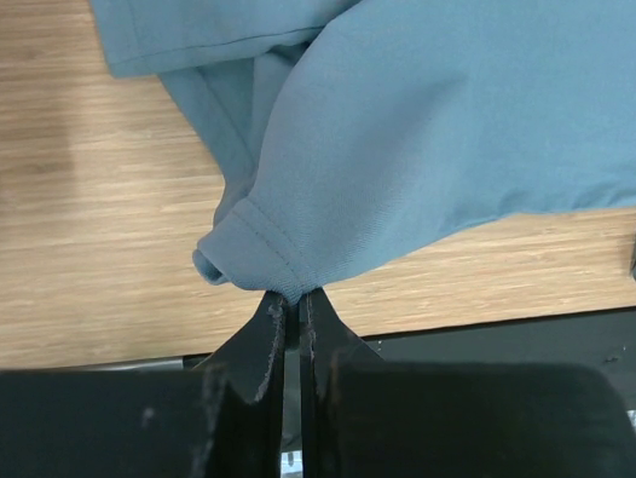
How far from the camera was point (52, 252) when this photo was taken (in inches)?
12.58

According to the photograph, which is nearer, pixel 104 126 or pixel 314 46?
pixel 314 46

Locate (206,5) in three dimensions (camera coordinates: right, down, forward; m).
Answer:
(-0.063, -0.132, 0.263)

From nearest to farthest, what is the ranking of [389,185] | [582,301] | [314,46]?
[389,185] < [314,46] < [582,301]

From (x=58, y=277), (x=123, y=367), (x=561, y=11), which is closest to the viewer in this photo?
(x=561, y=11)

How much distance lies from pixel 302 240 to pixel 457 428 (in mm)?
148

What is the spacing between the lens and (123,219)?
1.041ft

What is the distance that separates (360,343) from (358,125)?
154 mm

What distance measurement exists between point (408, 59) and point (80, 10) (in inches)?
7.50

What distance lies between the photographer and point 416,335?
381 millimetres

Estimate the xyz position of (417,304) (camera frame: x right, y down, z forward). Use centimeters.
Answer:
(7.7, 5.1, 37.1)

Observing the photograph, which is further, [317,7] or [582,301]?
[582,301]

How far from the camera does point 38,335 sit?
342 millimetres

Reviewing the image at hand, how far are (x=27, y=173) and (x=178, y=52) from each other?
0.128 meters

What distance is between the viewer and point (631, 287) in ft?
1.280

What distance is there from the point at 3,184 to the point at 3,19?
0.100 meters

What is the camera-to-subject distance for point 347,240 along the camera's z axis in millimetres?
194

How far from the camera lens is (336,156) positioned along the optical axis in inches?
8.32

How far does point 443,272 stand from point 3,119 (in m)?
0.315

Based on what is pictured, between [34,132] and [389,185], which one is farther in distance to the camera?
[34,132]

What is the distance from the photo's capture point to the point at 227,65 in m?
0.284

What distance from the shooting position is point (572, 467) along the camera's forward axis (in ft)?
0.100

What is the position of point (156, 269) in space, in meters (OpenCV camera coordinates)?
(-0.114, 0.021, 0.334)
